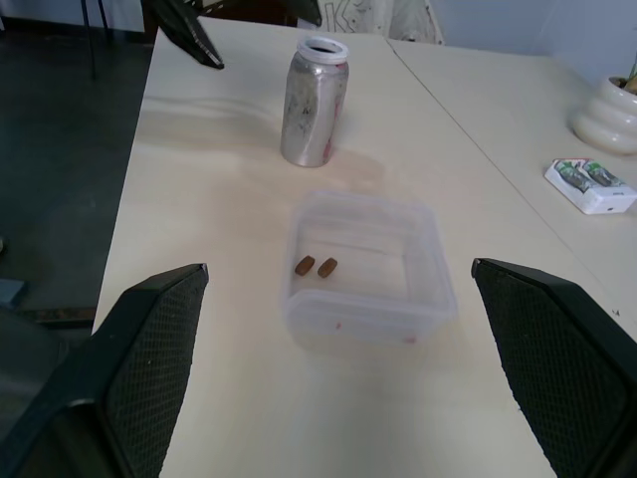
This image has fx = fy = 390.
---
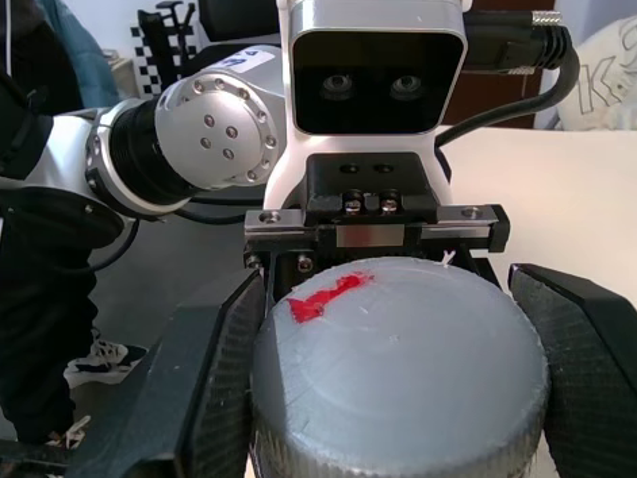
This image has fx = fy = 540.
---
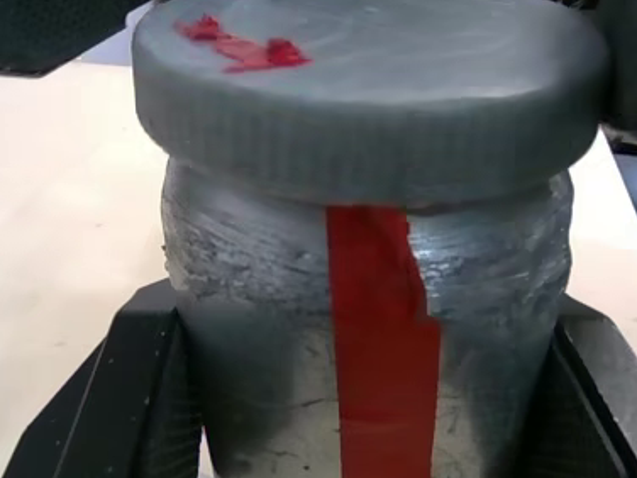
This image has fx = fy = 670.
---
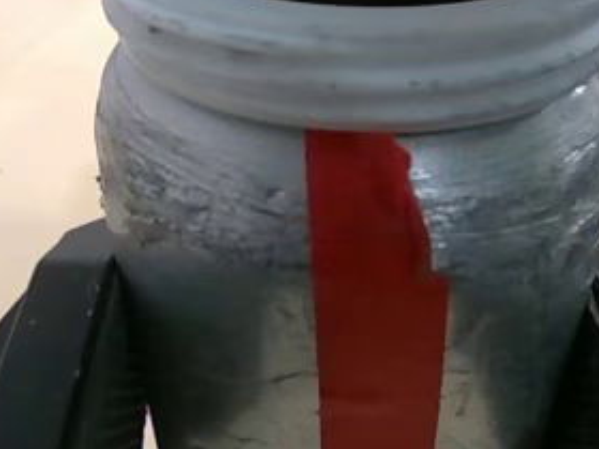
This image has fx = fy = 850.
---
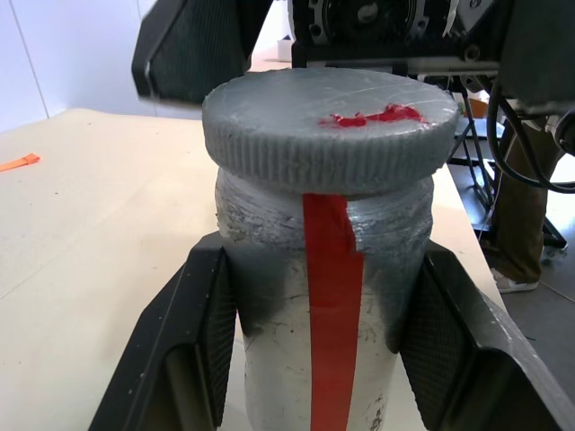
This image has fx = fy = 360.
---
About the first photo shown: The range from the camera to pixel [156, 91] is 473 mm.
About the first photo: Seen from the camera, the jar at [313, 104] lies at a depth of 375 mm.
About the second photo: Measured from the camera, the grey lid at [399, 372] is 77 mm away.
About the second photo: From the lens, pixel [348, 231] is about 144 mm away.
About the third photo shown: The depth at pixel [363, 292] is 61 mm.
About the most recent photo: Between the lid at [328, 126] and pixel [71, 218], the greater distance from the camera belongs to pixel [71, 218].
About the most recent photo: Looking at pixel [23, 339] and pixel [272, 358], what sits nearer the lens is pixel [272, 358].
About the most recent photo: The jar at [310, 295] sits 66 mm from the camera.
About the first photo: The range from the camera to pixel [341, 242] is 335 mm.
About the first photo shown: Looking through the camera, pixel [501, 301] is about 91 mm away.
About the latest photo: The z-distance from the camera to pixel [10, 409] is 208 mm.
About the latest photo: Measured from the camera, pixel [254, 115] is 61 mm away.
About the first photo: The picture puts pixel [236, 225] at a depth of 333 mm.
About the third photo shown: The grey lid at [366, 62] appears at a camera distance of 61 mm.
